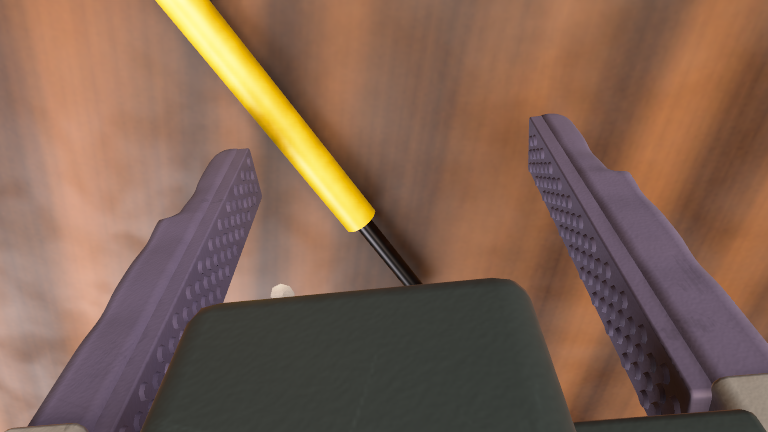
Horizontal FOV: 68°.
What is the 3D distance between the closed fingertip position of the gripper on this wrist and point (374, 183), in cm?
2.8

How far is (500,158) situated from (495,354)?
0.503ft

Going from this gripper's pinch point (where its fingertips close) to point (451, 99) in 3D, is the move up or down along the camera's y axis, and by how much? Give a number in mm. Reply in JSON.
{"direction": "up", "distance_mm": 20}

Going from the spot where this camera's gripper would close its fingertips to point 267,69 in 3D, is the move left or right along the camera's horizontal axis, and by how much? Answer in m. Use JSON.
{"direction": "left", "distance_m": 0.038}

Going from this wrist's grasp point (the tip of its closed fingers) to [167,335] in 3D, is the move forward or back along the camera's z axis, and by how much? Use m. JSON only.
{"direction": "back", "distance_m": 0.066}

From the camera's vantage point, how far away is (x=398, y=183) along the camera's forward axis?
0.20 meters

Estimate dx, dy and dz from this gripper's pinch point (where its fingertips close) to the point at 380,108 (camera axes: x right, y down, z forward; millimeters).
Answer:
(-3, -17, 13)

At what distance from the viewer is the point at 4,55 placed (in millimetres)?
173

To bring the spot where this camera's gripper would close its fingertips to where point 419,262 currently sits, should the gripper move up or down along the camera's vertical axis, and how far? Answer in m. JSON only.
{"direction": "down", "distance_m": 0.035}

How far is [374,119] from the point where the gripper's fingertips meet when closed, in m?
0.02

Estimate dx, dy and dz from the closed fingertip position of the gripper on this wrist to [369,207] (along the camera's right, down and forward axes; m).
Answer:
(-0.007, 0.014, 0.024)

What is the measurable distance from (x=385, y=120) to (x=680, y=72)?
0.09 m

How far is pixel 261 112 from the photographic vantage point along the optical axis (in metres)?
0.17

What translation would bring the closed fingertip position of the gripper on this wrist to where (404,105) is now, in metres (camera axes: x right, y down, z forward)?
(0.005, -0.018, 0.013)

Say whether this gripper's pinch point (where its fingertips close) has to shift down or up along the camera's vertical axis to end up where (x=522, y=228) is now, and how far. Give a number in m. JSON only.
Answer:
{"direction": "down", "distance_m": 0.022}

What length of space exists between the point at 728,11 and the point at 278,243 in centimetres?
16.1

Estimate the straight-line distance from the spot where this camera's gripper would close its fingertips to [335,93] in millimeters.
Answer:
29

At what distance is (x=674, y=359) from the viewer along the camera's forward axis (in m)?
0.08

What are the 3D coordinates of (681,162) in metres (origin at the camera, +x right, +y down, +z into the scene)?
(0.100, -0.018, 0.190)

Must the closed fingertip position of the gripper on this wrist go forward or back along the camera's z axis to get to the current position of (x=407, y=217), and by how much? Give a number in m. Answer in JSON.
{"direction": "forward", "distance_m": 0.034}
